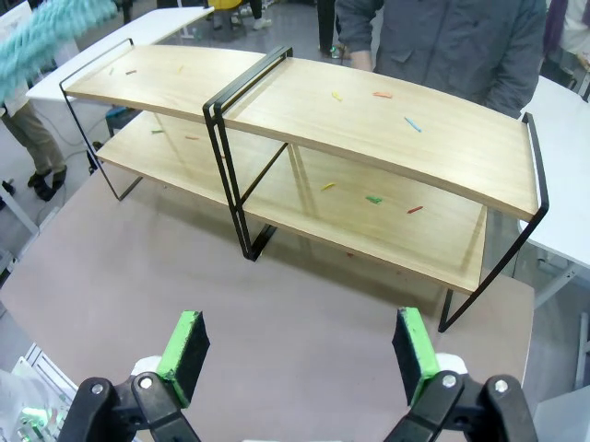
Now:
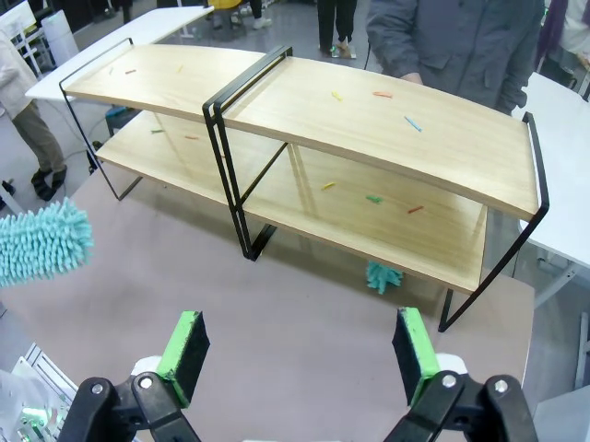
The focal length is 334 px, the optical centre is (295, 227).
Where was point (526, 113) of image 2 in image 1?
[526, 114]
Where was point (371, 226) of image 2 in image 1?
[370, 227]
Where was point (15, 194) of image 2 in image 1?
[15, 194]
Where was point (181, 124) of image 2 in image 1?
[181, 125]
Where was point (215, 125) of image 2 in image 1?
[215, 126]
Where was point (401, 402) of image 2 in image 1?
[401, 403]
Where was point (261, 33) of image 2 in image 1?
[261, 34]
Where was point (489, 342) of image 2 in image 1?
[489, 342]
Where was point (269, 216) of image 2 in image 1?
[269, 217]
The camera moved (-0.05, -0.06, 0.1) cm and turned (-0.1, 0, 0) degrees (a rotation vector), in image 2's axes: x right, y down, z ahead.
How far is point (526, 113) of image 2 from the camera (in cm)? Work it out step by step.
Match in image 1: (526, 114)
Lens distortion: too large to triangulate
Estimated depth: about 40.0 cm
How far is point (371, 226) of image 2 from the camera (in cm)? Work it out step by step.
Match in image 1: (370, 227)
Lens distortion: small
Without the rotation = (370, 227) rotated by (0.1, 0, 0) degrees = (370, 226)
Shift in x = 370 - 371 = -1 px, too small to triangulate
Estimated depth: about 51.5 cm
